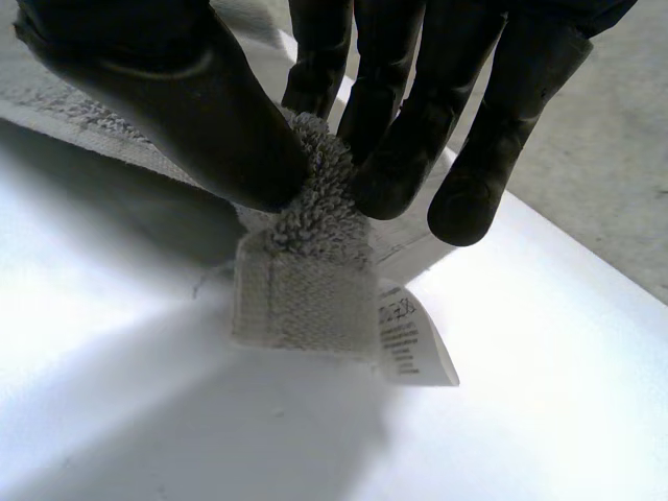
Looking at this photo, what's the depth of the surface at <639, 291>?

20 in

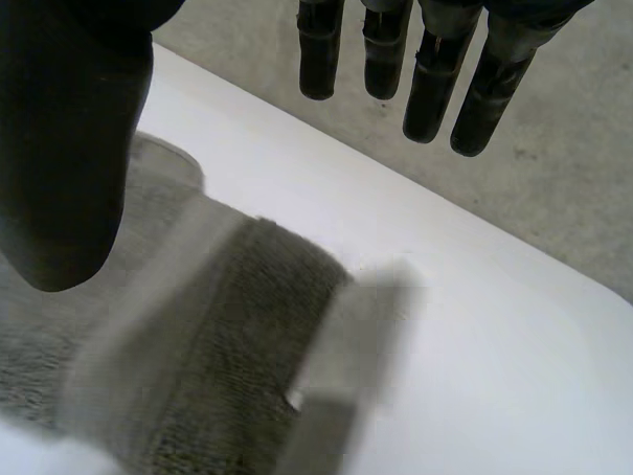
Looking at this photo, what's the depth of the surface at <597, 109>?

21 in

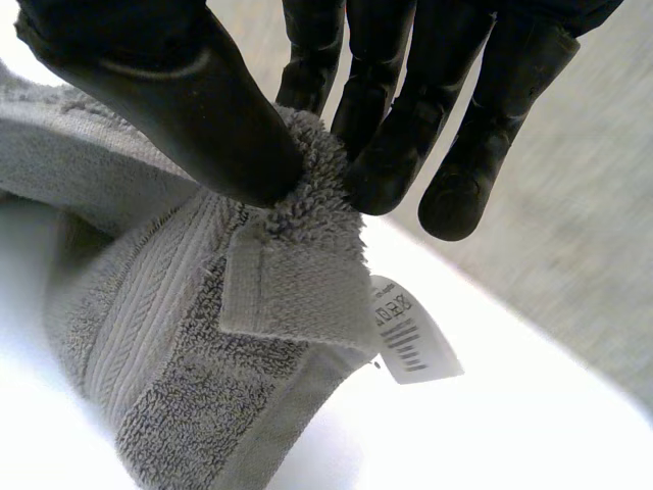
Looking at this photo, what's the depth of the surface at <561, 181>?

22 in

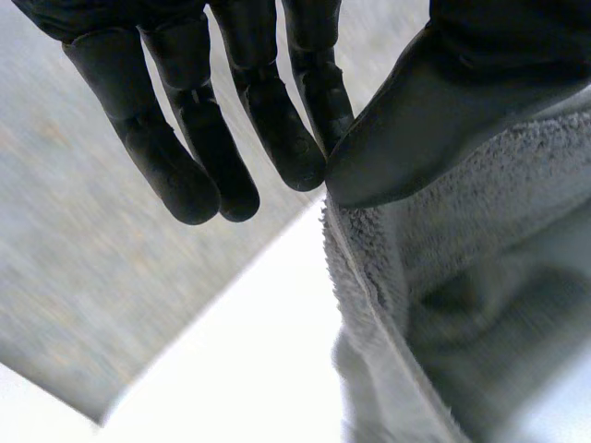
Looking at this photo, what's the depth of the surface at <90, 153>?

23 in

